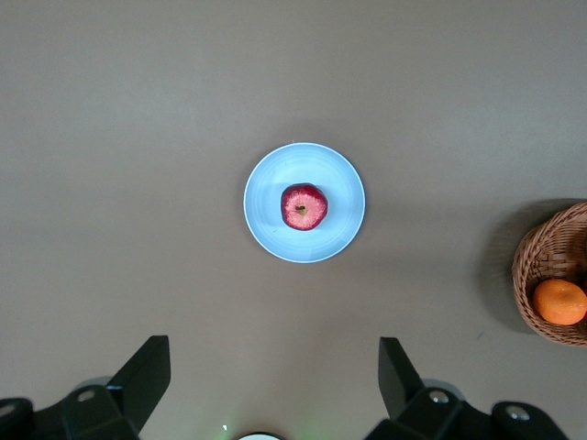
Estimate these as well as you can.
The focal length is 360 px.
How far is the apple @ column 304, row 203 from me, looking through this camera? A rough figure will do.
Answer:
52 centimeters
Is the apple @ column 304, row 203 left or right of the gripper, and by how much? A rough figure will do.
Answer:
right: 2 centimeters
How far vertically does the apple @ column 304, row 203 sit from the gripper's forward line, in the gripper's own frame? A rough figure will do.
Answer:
up: 6 centimeters
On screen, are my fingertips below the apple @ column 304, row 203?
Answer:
yes
